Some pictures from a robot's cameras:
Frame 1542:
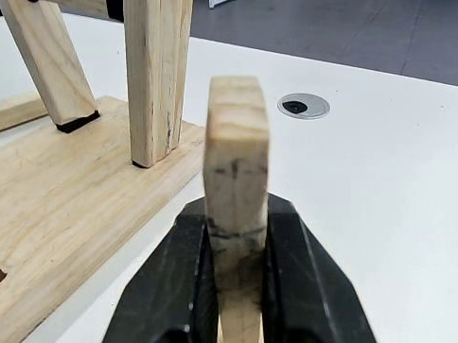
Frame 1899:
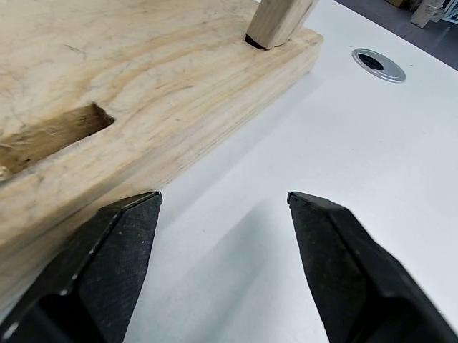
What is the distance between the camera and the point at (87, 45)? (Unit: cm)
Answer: 10.0 cm.
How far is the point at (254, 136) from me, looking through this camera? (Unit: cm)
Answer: 14.9 cm.
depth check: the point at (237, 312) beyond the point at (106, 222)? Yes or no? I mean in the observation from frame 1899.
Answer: Yes.
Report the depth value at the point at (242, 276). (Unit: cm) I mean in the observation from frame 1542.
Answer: 7.0 cm.
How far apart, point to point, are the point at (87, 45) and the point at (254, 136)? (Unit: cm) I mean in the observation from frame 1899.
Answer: 10.2 cm.
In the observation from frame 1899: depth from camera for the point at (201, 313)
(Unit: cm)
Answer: 9.3 cm.
